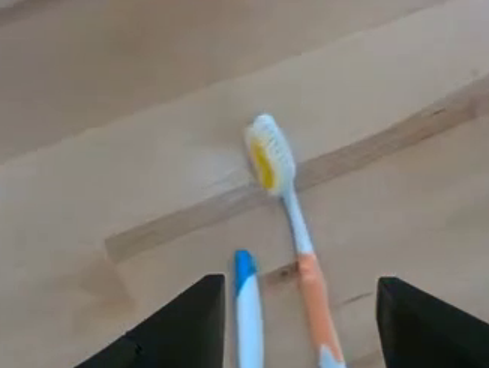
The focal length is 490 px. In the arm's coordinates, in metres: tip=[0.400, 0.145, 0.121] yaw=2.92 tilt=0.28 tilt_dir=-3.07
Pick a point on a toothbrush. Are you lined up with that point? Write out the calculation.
Toothbrush: pixel (269, 147)
Going straight down, the gripper lands at: (217, 193)
Gap right in the picture ≈ 0.021 m
Gap up in the picture ≈ 0.019 m
Picture right, in the arm's axes = (cos(yaw), sin(yaw)) = (cos(2.92), sin(2.92)) = (-0.976, 0.220)
Picture up, in the arm's axes = (-sin(yaw), cos(yaw)) = (-0.220, -0.976)
Move = gap right · picture right + gap up · picture up = 0.021 · (-0.976, 0.220) + 0.019 · (-0.220, -0.976) = (-0.025, -0.014) m
Goal = tip + move = (0.400, 0.145) + (-0.025, -0.014) = (0.375, 0.131) m
Distance to move = √((-0.025)² + (-0.014)²) = 0.029 m
Lined up (within 0.02 m)? 0.029 ≥ 0.02, so no
